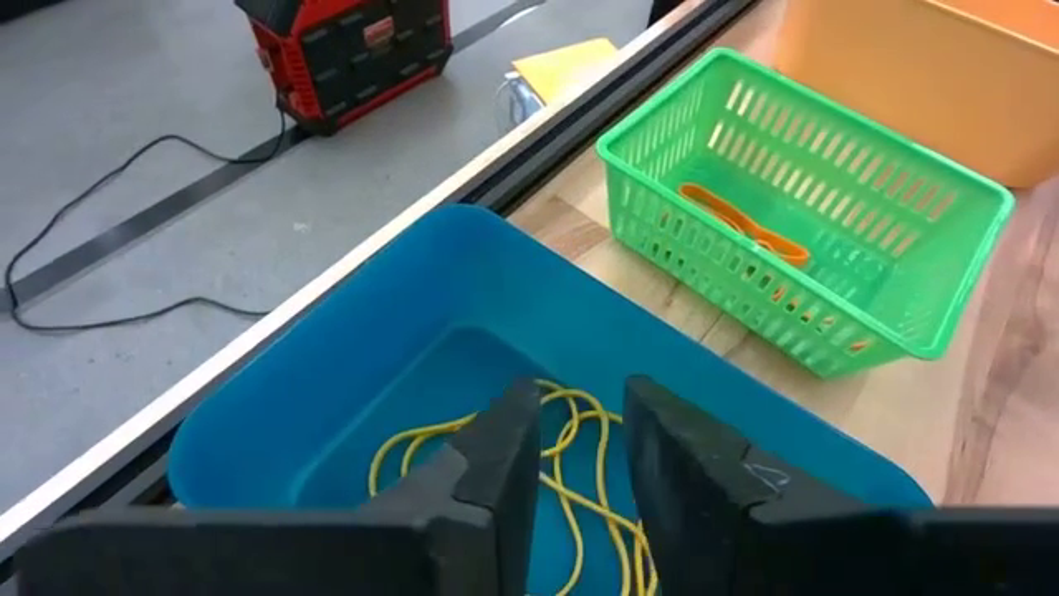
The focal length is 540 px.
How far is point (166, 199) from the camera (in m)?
1.34
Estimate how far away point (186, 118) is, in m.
1.50
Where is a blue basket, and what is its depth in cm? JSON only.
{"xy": [469, 312], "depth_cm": 23.2}
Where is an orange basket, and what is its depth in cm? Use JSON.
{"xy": [939, 65], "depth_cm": 28.6}
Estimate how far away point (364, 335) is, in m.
0.19
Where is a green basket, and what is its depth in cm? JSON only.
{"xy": [896, 216], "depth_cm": 26.2}
